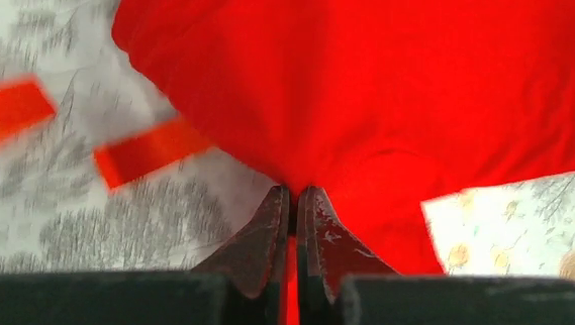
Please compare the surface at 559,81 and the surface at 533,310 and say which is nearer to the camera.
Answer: the surface at 533,310
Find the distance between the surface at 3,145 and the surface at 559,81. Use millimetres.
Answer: roughly 380 mm
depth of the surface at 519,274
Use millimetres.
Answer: roughly 333 mm
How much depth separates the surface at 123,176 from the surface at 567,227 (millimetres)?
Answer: roughly 106 mm
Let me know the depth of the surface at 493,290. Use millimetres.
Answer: roughly 32 mm
